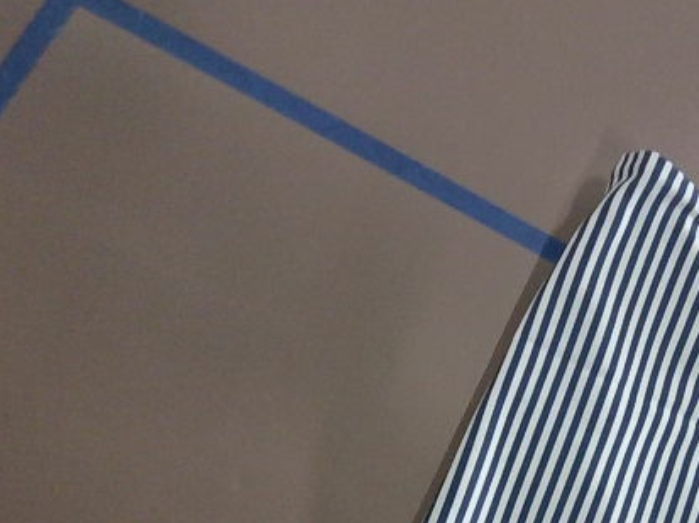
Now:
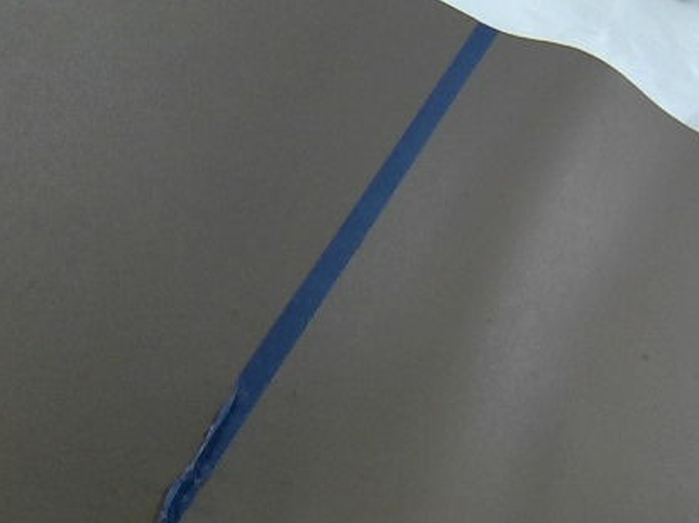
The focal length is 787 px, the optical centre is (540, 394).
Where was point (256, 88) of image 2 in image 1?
out of view
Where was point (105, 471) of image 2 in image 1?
out of view
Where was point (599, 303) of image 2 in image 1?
out of view
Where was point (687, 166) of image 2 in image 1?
out of view
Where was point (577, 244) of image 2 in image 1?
out of view
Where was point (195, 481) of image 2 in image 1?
out of view
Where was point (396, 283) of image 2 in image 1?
out of view
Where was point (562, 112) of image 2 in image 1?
out of view
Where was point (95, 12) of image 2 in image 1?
out of view
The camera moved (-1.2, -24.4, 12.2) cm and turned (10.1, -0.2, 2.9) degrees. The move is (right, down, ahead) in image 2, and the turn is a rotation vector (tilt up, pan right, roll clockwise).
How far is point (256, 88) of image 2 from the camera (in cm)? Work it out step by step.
In image 1: out of view, so can't triangulate
Depth by eye ≈ 29.4 cm
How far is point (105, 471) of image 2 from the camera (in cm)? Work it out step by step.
In image 1: out of view, so can't triangulate
Depth by eye ≈ 24.1 cm
